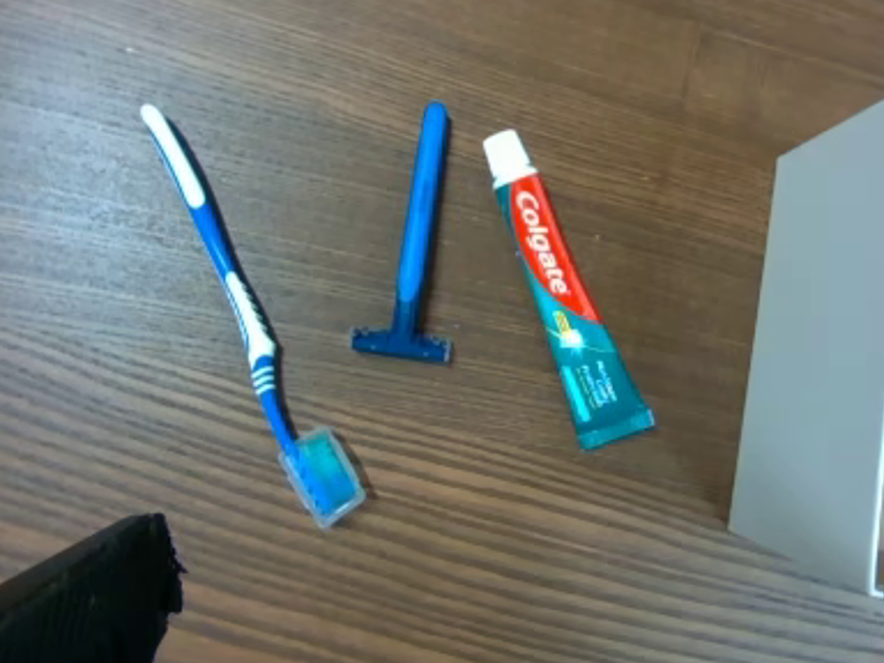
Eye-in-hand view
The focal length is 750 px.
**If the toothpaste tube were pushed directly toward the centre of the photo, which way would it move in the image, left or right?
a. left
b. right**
a. left

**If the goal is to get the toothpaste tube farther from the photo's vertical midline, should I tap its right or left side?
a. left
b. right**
a. left

